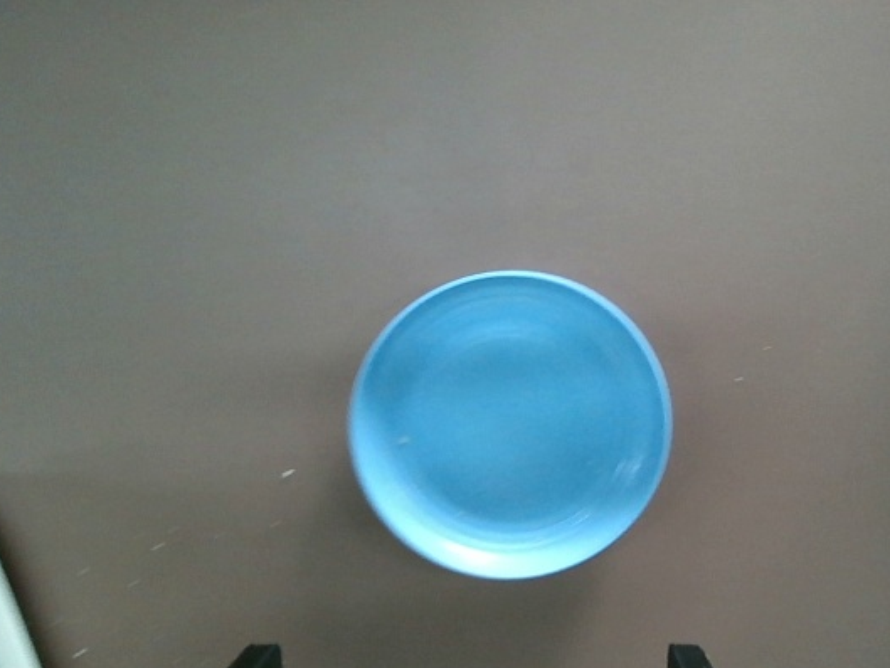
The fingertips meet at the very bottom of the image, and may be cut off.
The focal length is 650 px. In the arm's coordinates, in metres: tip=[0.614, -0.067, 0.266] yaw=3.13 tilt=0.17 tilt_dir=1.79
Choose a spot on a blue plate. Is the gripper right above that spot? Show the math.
Blue plate: pixel (510, 424)
Spot straight below the gripper: (486, 402)
Gap right in the image ≈ 0.015 m
Gap up in the image ≈ -0.015 m
Image right, in the arm's axes = (cos(yaw), sin(yaw)) = (cos(3.13), sin(3.13)) = (-1.000, 0.012)
Image up, in the arm's axes = (-sin(yaw), cos(yaw)) = (-0.012, -1.000)
Move = gap right · image right + gap up · image up = 0.015 · (-1.000, 0.012) + (-0.015) · (-0.012, -1.000) = (-0.015, 0.015) m
Target = tip + move = (0.614, -0.067) + (-0.015, 0.015) = (0.599, -0.052) m
Distance to move = √((-0.015)² + 0.015²) = 0.021 m
Lined up (within 0.02 m)? 0.021 ≥ 0.02, so no
